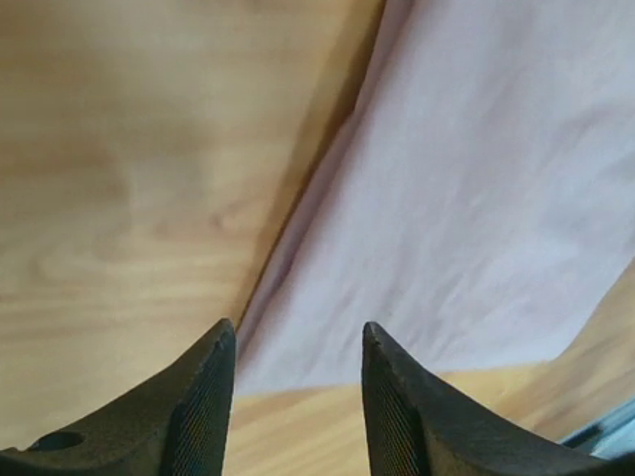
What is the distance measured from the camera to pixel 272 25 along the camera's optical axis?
155 mm

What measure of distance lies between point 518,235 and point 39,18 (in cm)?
21.6

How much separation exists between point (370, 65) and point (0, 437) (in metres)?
0.171

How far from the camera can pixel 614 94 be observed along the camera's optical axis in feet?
0.792

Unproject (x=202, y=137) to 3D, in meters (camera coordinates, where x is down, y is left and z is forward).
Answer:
(-0.029, 0.033, 0.162)

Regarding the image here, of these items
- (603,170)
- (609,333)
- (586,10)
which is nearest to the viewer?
(586,10)

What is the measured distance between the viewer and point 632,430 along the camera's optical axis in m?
0.763

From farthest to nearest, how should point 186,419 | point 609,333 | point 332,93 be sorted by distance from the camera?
1. point 609,333
2. point 332,93
3. point 186,419

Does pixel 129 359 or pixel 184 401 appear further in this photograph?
pixel 129 359

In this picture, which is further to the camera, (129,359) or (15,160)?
(129,359)

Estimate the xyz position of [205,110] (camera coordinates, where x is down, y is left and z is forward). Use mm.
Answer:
(-36, 31, 158)

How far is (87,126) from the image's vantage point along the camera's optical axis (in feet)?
0.464

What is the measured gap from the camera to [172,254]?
0.586ft

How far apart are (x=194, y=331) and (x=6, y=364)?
6.2cm

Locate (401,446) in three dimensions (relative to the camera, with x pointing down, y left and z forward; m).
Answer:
(0.034, -0.014, 0.089)

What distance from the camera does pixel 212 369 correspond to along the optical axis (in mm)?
111

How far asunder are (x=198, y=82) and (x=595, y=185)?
8.28 inches

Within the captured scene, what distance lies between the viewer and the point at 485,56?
0.186m

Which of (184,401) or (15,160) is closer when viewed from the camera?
(184,401)

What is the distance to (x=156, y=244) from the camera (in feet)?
0.568

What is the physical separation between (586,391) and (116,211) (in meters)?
0.523

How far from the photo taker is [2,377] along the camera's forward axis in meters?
0.168

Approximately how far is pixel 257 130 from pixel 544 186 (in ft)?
0.473
